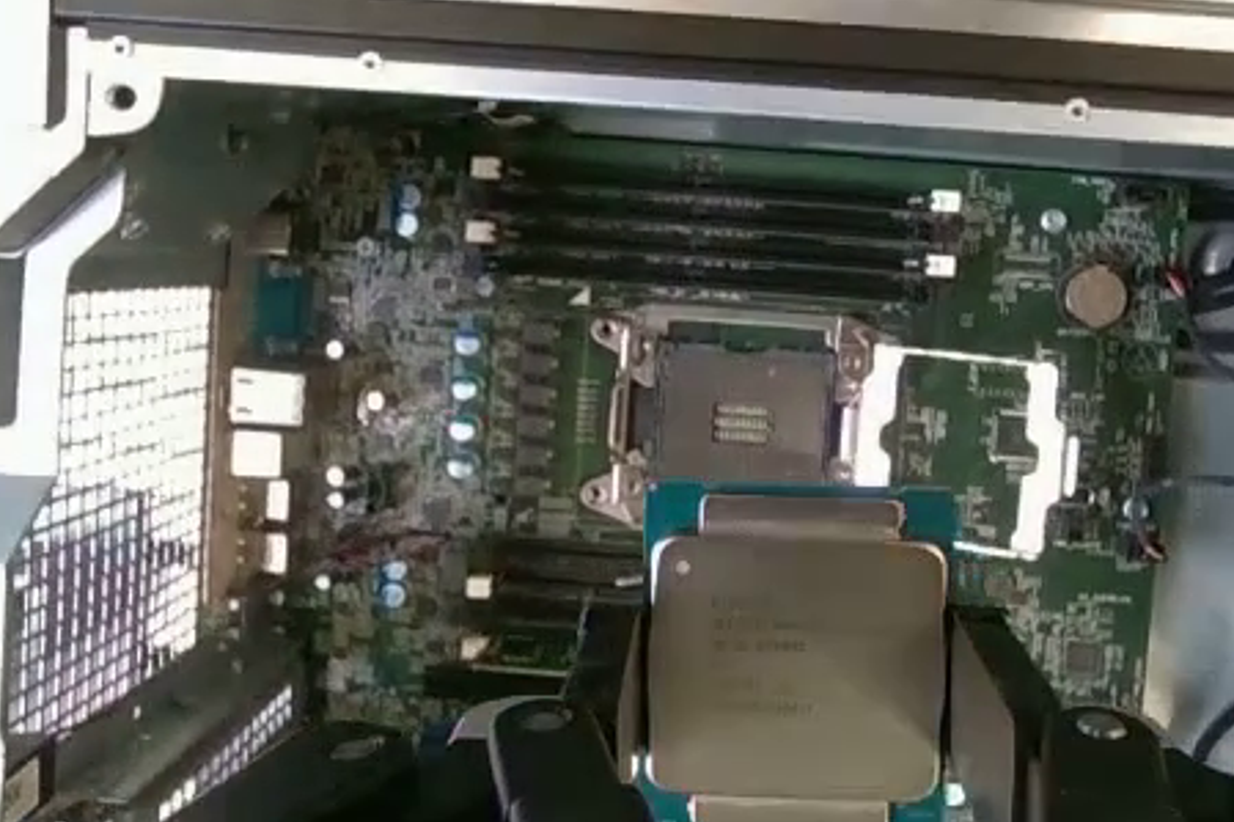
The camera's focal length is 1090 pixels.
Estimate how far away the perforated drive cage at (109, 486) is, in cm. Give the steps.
Physical span ≈ 10.9 cm
Opposite edges: (101, 708), (117, 290)
Span in pixels = √((117 − 101)² + (708 − 290)²) = 418 px
Distance from the camera = focal length × physical span / span in pixels = 1090 × 10.9 / 418 = 28.4 cm
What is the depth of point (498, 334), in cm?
36.6
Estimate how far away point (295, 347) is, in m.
0.357
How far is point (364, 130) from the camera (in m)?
0.364
